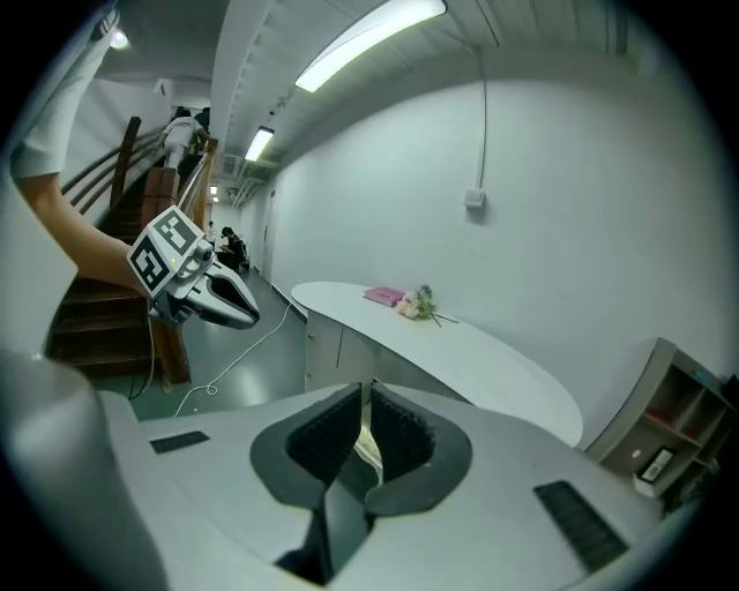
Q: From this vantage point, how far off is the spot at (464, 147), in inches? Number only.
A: 27.5
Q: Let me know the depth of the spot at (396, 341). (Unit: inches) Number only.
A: 20.4
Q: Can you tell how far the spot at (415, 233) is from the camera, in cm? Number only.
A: 97.6
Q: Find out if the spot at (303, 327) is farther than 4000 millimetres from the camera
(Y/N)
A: N
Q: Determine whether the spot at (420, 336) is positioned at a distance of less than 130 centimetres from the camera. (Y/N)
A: Y
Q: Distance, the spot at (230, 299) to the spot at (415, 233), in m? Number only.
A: 0.958
